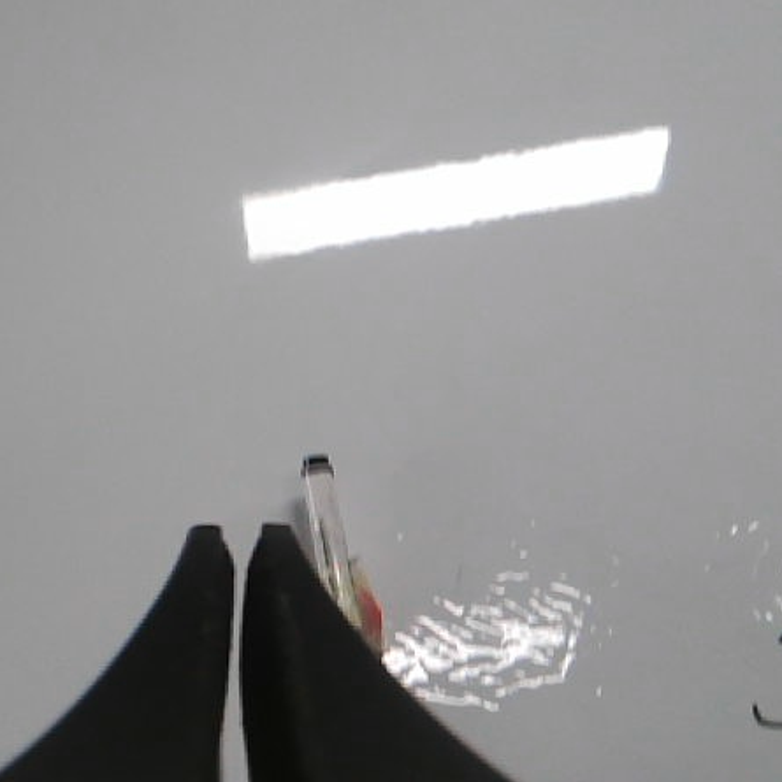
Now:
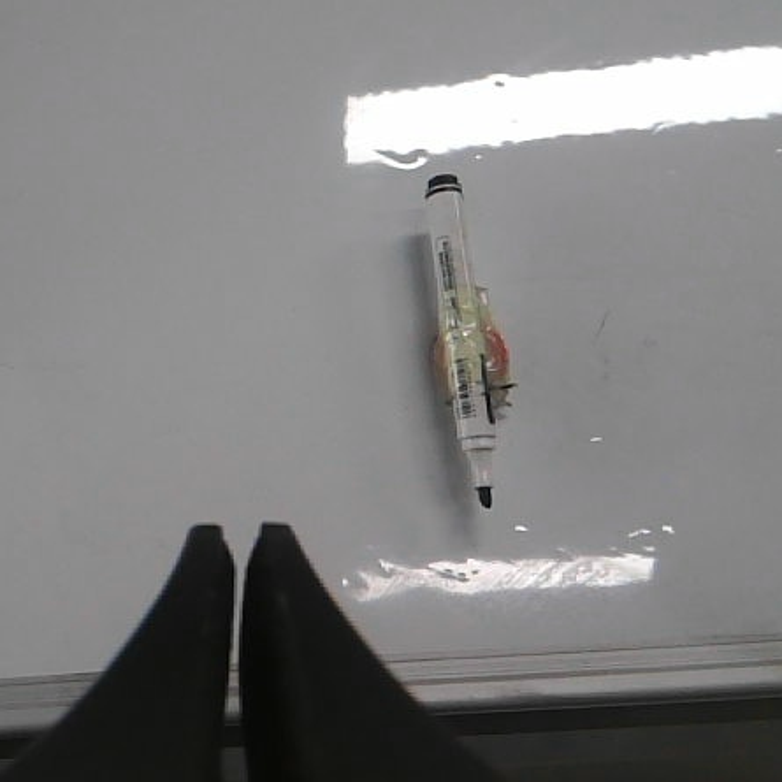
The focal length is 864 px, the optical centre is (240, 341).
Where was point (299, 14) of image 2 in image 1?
[182, 294]
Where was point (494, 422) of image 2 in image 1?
hidden
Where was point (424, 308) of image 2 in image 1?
hidden
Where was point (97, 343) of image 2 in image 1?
[17, 631]
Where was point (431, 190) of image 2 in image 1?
[307, 469]
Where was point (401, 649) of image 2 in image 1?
out of view
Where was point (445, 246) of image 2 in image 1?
[320, 524]
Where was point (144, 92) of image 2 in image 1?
[48, 375]
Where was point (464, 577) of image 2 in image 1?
out of view
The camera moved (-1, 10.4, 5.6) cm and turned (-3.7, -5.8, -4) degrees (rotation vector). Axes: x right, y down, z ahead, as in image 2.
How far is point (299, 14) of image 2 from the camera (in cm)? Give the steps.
In image 1: (182, 294)
Lens distortion: small
Without the rotation = (182, 294) rotated by (3.7, 5.8, 4) degrees = (275, 237)
Disparity in y = 237 − 14 = 223 px
Pixels from centre = 237 − 341 = -104 px
Depth = (focal length × move down − pixels from centre × move ahead) / disparity = (864 × 10.4 − (-104) × 5.6) / 223 = (8985.6 − (-582.4)) / 223 = 9568 / 223 = 42.9 cm
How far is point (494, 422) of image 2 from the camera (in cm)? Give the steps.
In image 1: hidden, so can't triangulate
Depth ≈ 34.0 cm
